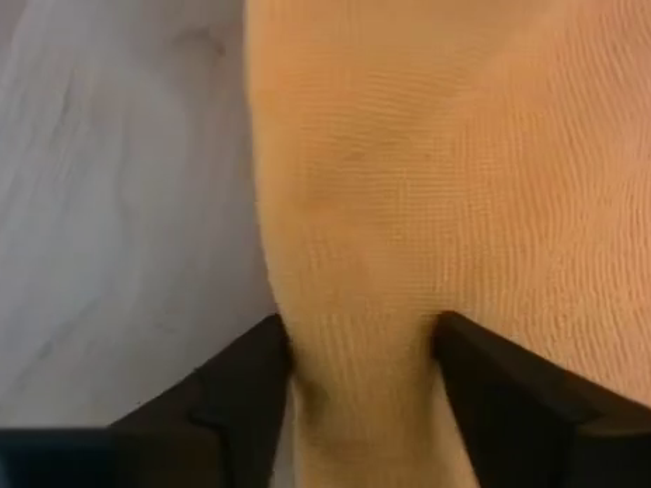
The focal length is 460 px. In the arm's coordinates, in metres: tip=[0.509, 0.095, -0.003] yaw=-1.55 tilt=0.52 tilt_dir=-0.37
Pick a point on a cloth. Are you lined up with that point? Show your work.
Cloth: pixel (362, 351)
Spot straight below the gripper: (365, 335)
Offset right in the picture ≈ -0.005 m
Offset up in the picture ≈ -0.003 m
Picture right, in the arm's axes = (cos(yaw), sin(yaw)) = (cos(-1.55), sin(-1.55)) = (0.021, -1.000)
Picture up, in the arm's axes = (-sin(yaw), cos(yaw)) = (1.000, 0.021)
Move = offset right * picture right + offset up * picture up = -0.005 * (0.021, -1.000) + (-0.003) * (1.000, 0.021) = (-0.003, 0.005) m
New position = tip + move = (0.509, 0.095) + (-0.003, 0.005) = (0.506, 0.100) m
Length of the move = sqrt((-0.003)^2 + 0.005^2) = 0.006 m
Lined up (within 0.02 m)? 0.006 < 0.02, so yes
